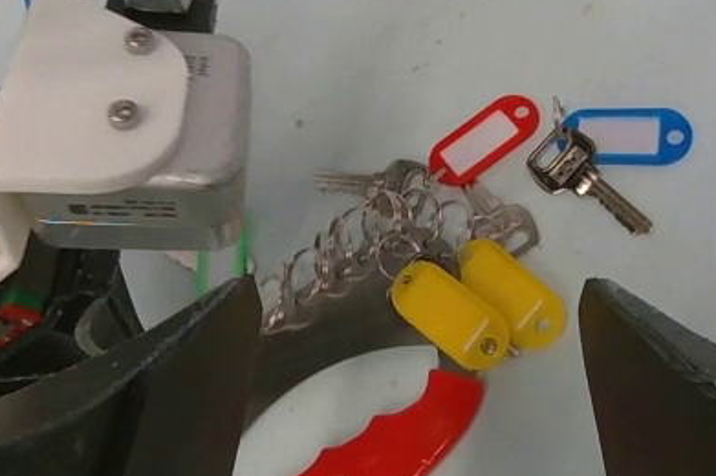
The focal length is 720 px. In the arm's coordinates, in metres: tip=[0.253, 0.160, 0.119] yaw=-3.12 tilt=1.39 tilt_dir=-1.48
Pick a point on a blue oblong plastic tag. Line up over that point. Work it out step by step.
Blue oblong plastic tag: pixel (632, 136)
Where the gripper would land: (531, 406)
Offset right in the image ≈ 0.046 m
Offset up in the image ≈ 0.094 m
Image right, in the arm's axes = (cos(yaw), sin(yaw)) = (cos(-3.12), sin(-3.12)) = (-1.000, -0.022)
Image up, in the arm's axes = (-sin(yaw), cos(yaw)) = (0.022, -1.000)
Move = offset right × image right + offset up × image up = 0.046 × (-1.000, -0.022) + 0.094 × (0.022, -1.000) = (-0.044, -0.095) m
New position = tip + move = (0.253, 0.160) + (-0.044, -0.095) = (0.209, 0.065) m
Distance to move = √((-0.044)² + (-0.095)²) = 0.105 m
Lined up before moving (within 0.02 m)? 0.105 ≥ 0.02, so no
